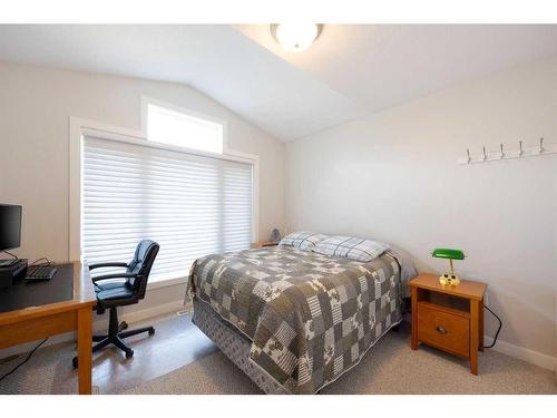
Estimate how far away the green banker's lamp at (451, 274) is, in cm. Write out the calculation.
Opposite edges: (448, 248), (448, 286)
Physical span: about 31.5 cm
Span in the image = 286 - 248 = 38 px
Focal length: about 230 px
Distance = focal length * physical span / span in the image = 230 * 31.5 / 38 = 190.7 cm
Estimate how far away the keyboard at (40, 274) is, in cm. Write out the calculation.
Opposite edges: (26, 274), (55, 272)
Physical span: about 21.2 cm
Span in the image = sqrt((55 - 26)^2 + (274 - 272)^2) = 29 px
Distance = focal length * physical span / span in the image = 230 * 21.2 / 29 = 168.1 cm
